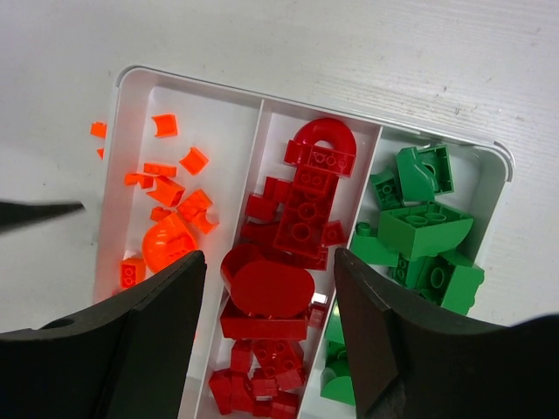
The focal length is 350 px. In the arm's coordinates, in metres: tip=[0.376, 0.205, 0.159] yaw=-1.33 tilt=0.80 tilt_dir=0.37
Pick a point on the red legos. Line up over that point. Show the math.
Red legos: at (301, 214)
Where the gripper would land: (291, 228)
Error right in the picture: about 0.006 m
Error up in the picture: about 0.009 m
Picture right, in the arm's axes = (cos(yaw), sin(yaw)) = (cos(-1.33), sin(-1.33)) = (0.238, -0.971)
Picture up, in the arm's axes = (-sin(yaw), cos(yaw)) = (0.971, 0.238)
Move = error right * picture right + error up * picture up = 0.006 * (0.238, -0.971) + 0.009 * (0.971, 0.238) = (0.010, -0.004) m
New position = tip + move = (0.376, 0.205) + (0.010, -0.004) = (0.386, 0.201) m
Distance to move = sqrt(0.010^2 + (-0.004)^2) = 0.011 m
Lined up before the move (within 0.02 m)? 0.011 < 0.02, so yes
